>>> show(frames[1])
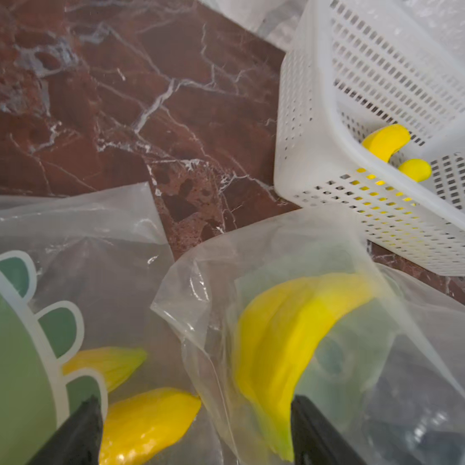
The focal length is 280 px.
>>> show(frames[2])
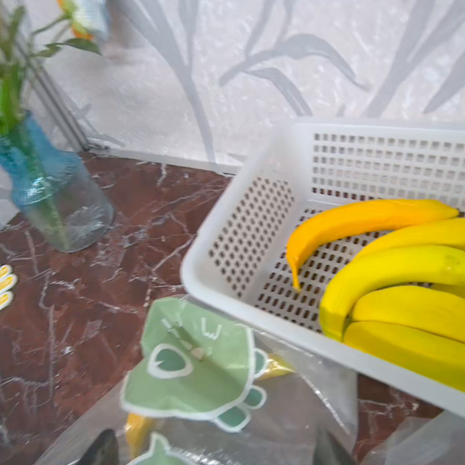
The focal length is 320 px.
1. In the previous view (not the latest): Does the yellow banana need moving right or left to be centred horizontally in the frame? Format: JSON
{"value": "right"}
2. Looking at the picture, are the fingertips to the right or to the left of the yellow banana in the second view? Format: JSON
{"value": "left"}
